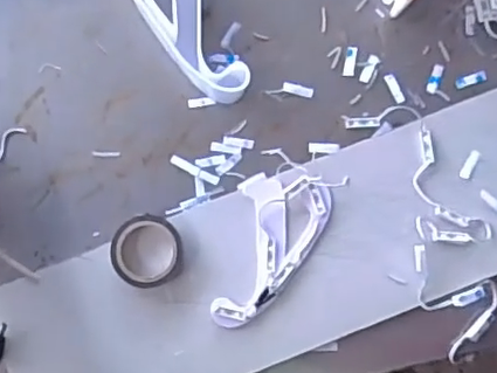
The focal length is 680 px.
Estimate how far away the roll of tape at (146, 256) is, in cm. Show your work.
Endpoints: (146, 214), (146, 288)
Physical size ≈ 6.0 cm
Size in the image = 288 - 214 = 74 px
Distance from the camera = focal length × physical size / size in the image = 680 × 6.0 / 74 = 55.1 cm
